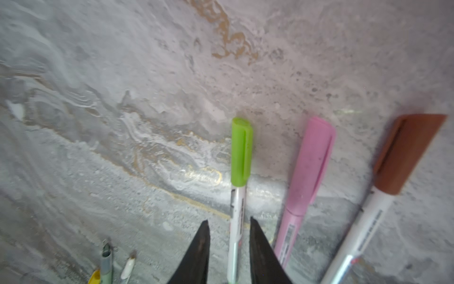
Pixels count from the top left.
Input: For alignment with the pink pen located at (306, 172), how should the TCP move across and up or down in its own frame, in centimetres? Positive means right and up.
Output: [4.6, 3.0]
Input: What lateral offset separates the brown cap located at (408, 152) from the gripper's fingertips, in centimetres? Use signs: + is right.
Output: 9.0
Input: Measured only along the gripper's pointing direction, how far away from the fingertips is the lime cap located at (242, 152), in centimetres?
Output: 2.2
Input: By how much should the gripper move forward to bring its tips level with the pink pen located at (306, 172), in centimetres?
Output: 1.1
